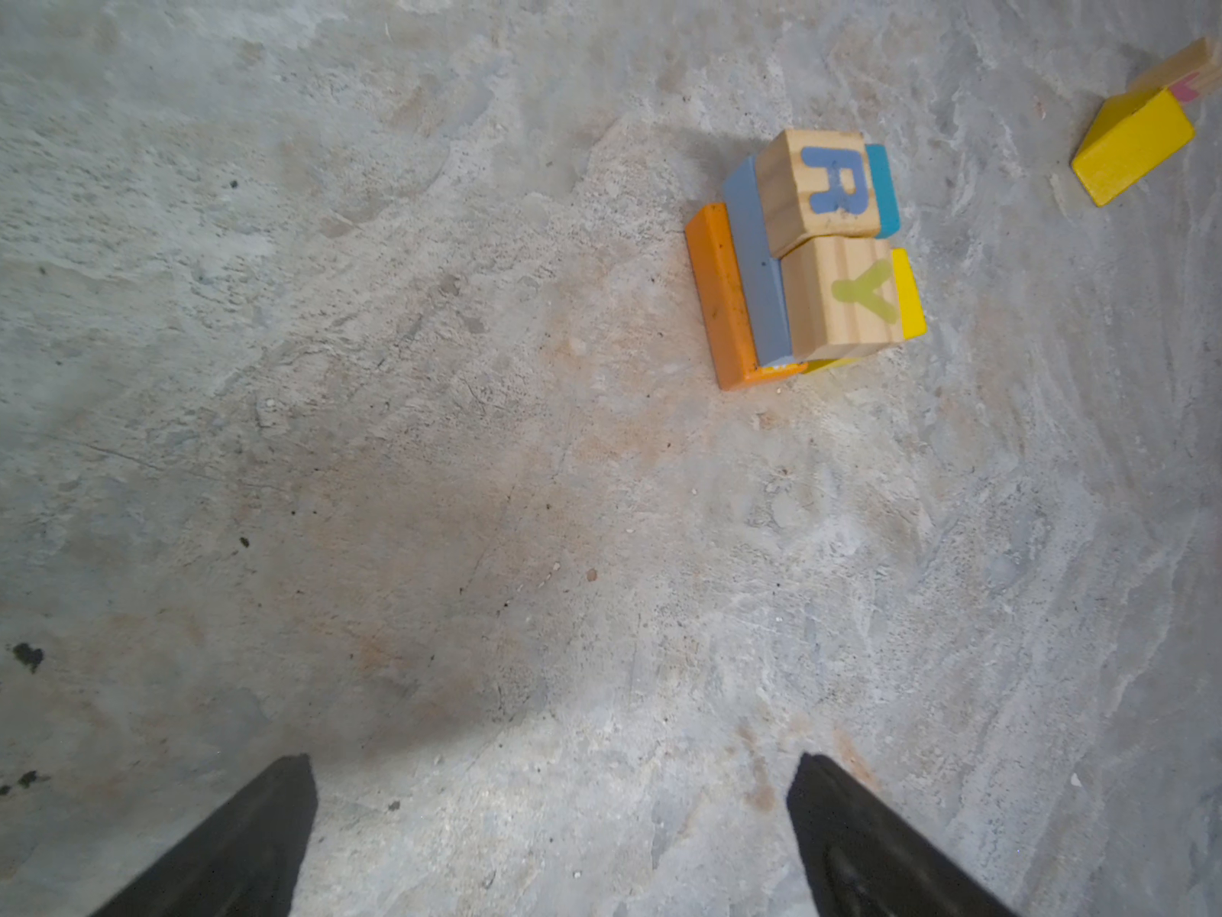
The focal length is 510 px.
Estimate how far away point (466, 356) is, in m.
0.158
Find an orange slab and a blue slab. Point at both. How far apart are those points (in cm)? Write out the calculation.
Orange slab: at (708, 234), depth ≈ 17.5 cm
Blue slab: at (738, 192), depth ≈ 16.9 cm
Difference across the image ≈ 1.3 cm
Depth difference = 17.5 - 16.9 = 0.6 cm
Straight-line distance = √(difference across the image² + depth difference²) = √(1.3² + 0.6²) = 1.4 cm
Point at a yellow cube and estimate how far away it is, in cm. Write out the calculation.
Pixel: (1140, 128)
Opposite edges: (1102, 106), (1150, 171)
Size in the image = √((1150 - 1102)² + (171 - 106)²) = 81 px
True size ≈ 4.2 cm
Distance from the camera = focal length × true size / size in the image = 510 × 4.2 / 81 = 26.4 cm
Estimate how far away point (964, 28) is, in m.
0.248
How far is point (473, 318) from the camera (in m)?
0.160
